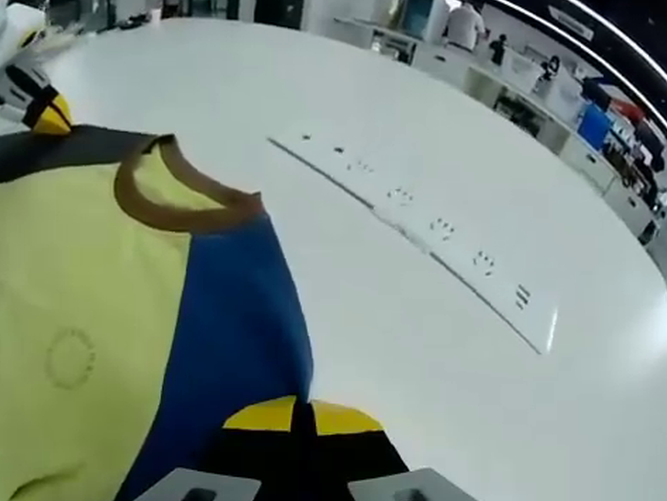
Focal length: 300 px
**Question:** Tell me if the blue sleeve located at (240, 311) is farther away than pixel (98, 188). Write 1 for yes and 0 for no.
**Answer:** 0

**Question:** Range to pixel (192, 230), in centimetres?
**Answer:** Approximately 16.6 centimeters.

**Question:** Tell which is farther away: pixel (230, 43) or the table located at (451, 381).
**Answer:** Pixel (230, 43).

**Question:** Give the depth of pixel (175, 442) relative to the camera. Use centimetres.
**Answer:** Approximately 9.0 centimeters.

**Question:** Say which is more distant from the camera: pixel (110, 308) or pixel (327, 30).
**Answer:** Pixel (327, 30).

